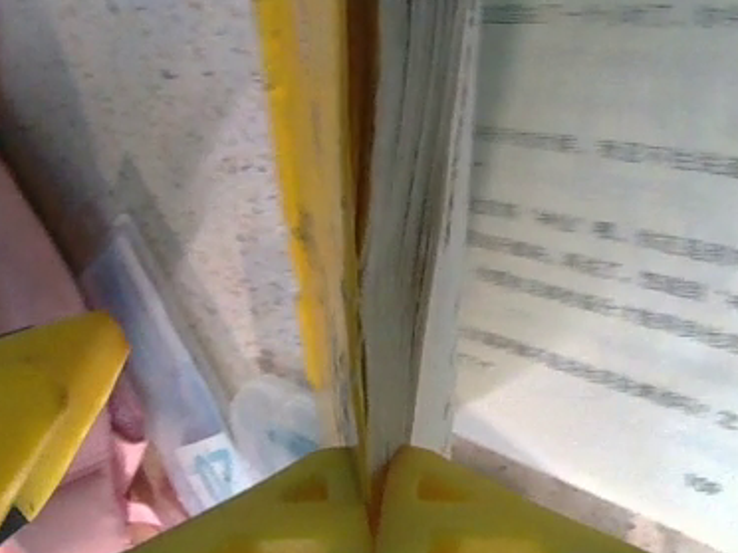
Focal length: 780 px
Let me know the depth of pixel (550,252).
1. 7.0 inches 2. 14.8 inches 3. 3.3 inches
1. 7.0 inches
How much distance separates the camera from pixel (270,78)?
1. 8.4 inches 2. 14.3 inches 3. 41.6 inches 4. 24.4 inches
1. 8.4 inches
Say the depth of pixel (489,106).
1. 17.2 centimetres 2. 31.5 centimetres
1. 17.2 centimetres
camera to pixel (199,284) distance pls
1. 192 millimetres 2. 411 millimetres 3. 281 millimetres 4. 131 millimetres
3. 281 millimetres
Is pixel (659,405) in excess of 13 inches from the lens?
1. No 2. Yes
1. No
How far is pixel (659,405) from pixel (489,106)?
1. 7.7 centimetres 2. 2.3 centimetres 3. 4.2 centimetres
1. 7.7 centimetres
